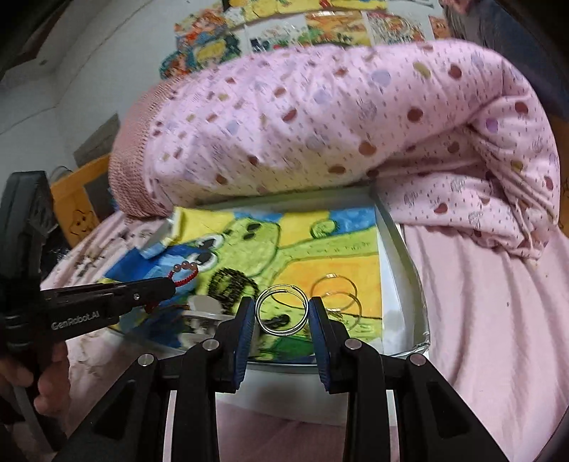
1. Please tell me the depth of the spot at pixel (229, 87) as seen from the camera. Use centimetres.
about 27.5 cm
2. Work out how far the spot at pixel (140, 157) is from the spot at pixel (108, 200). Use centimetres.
about 168.6 cm
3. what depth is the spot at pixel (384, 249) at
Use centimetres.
about 22.8 cm
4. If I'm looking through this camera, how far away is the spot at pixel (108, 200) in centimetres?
about 146.0 cm
